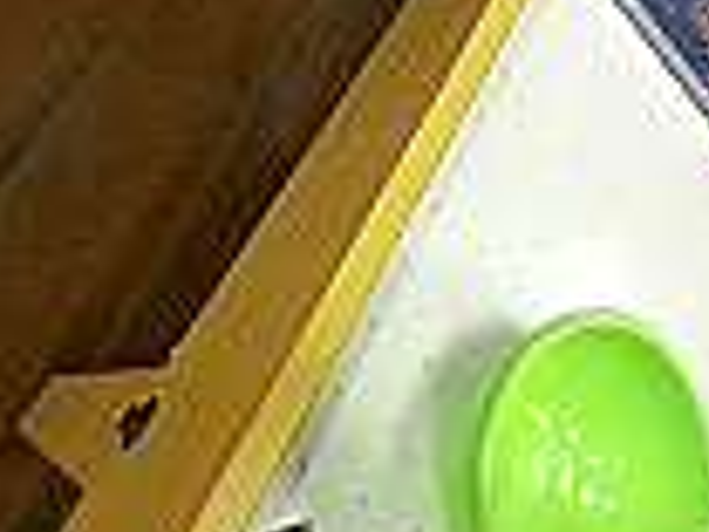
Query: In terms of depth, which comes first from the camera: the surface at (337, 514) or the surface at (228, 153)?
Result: Going with the surface at (337, 514).
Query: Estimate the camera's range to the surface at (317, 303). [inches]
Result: The depth is 7.2 in.
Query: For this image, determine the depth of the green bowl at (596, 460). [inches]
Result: I'd estimate 8.7 in.
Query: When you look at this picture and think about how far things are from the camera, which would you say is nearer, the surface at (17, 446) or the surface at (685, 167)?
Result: The surface at (685, 167) is closer to the camera.
